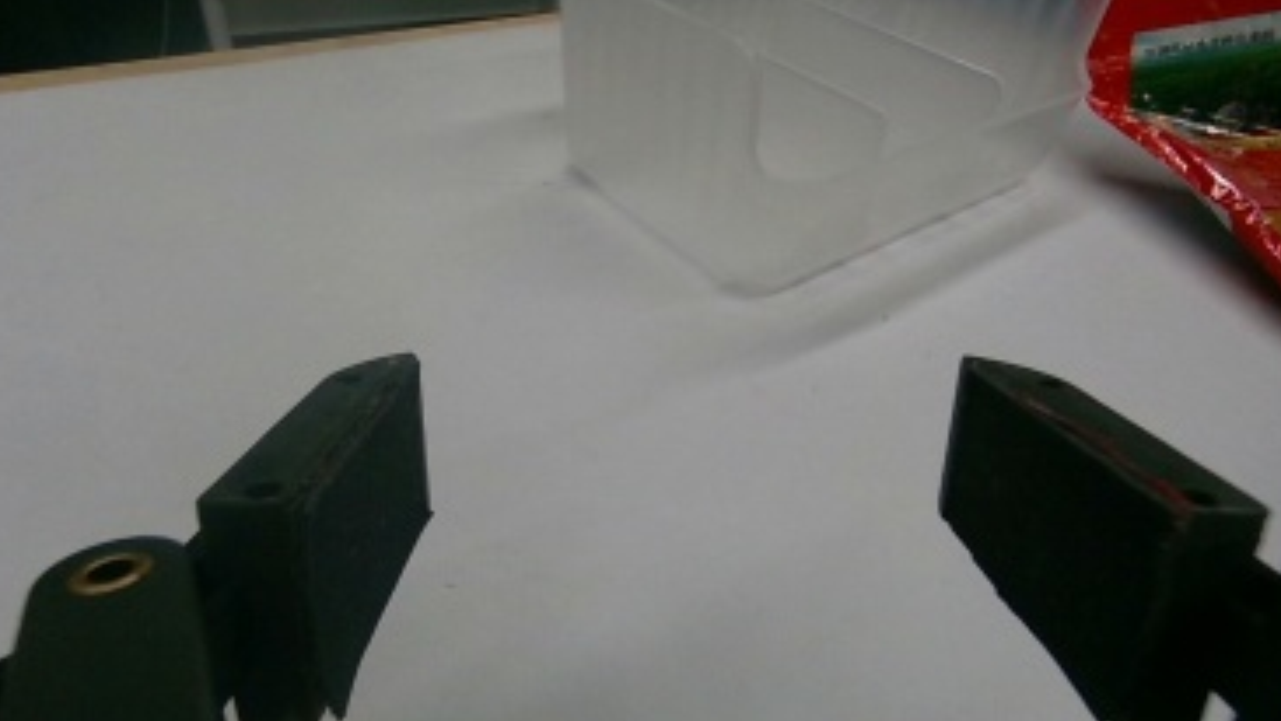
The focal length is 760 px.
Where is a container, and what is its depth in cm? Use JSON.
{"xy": [817, 99], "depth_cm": 28.7}
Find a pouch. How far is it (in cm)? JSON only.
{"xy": [1254, 99], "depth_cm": 38.7}
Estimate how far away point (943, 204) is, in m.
0.33
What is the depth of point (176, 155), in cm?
32.6
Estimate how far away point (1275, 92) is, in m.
0.39
